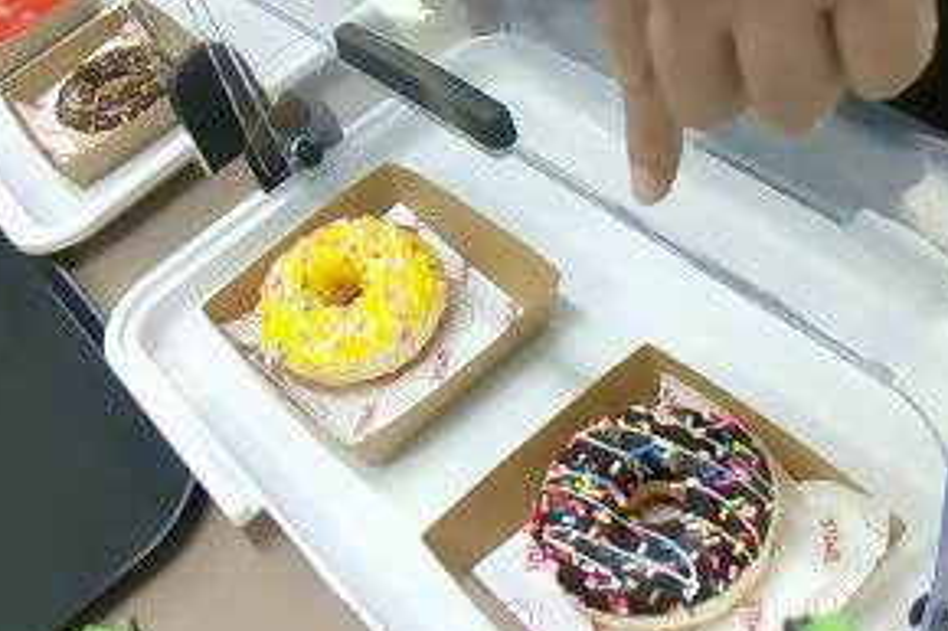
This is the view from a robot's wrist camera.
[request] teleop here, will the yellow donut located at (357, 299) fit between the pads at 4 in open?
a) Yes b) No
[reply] a)
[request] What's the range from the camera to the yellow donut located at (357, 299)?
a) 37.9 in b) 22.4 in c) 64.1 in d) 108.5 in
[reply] b)
